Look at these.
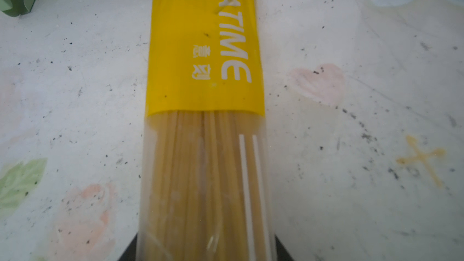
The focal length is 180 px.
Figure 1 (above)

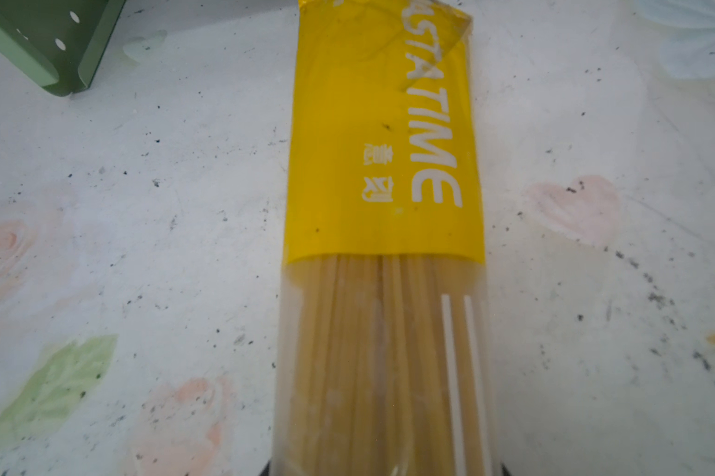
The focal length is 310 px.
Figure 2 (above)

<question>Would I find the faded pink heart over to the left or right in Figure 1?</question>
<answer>right</answer>
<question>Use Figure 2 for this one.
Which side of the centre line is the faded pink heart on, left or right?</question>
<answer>right</answer>
